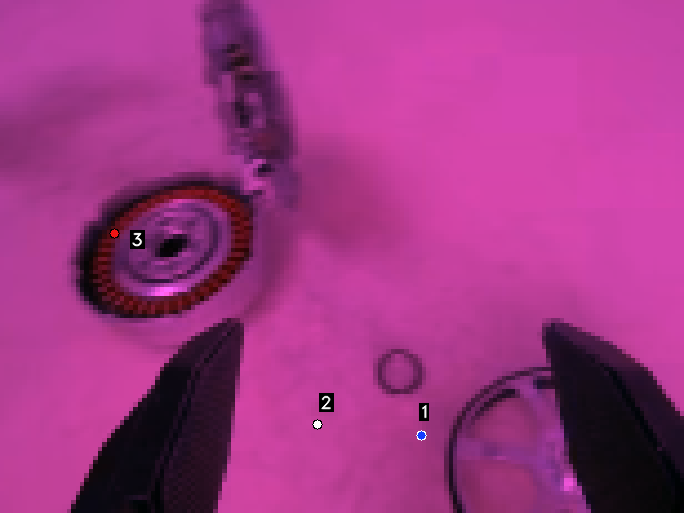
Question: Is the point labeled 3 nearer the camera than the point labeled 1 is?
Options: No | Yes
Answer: No

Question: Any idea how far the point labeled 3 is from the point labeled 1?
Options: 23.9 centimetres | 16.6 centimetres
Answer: 16.6 centimetres

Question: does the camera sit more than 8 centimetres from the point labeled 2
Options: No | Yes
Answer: Yes

